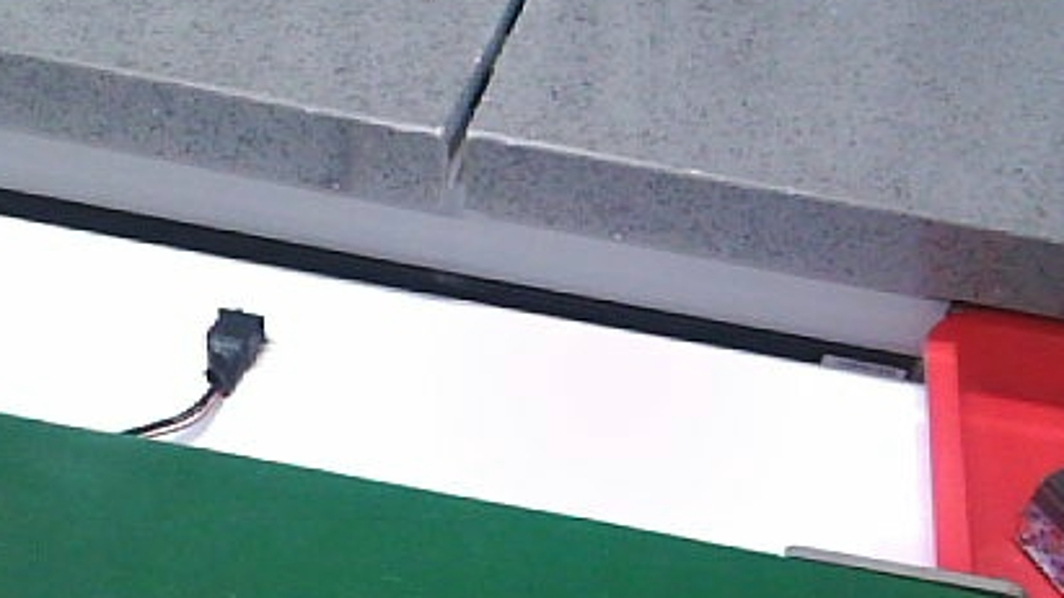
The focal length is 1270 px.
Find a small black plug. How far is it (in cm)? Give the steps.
Location: (239, 332)
Opposite edges: (210, 382), (249, 315)
Size in the image = √((249 - 210)² + (382 - 315)²) = 78 px
Real size ≈ 3.4 cm
Depth = focal length × real size / size in the image = 1270 × 3.4 / 78 = 55.4 cm
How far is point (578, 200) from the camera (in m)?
0.53
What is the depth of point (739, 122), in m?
0.55
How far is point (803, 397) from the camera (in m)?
0.57
